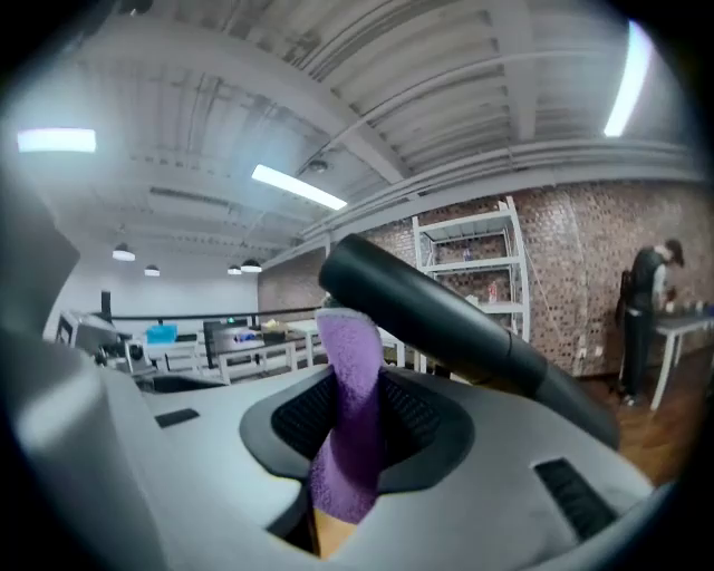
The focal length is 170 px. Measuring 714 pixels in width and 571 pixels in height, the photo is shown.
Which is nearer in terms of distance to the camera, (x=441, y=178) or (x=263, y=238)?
(x=441, y=178)

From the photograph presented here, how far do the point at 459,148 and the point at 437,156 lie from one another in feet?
0.970

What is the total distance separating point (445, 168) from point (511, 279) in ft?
4.699

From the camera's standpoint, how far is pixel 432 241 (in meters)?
2.053

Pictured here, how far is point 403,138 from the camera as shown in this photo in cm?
157.5

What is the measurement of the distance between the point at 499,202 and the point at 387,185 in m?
1.783

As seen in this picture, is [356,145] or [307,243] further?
[307,243]

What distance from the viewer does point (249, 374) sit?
2.125 m

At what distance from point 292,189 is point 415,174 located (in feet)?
5.731

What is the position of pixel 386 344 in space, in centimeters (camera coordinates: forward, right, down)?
(175.3, 30.4, 67.6)

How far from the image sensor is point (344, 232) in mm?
3296

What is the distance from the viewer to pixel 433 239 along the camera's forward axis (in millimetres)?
1992

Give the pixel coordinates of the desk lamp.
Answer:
(436, 310)

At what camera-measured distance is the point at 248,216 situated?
9.417 feet

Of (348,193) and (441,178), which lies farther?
(348,193)

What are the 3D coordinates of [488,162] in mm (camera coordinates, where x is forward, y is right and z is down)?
(1357, 1446, -1341)

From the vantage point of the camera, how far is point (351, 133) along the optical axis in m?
1.212

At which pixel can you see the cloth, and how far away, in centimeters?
(353, 414), 9.0 centimeters

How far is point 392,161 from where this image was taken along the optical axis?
5.554 ft
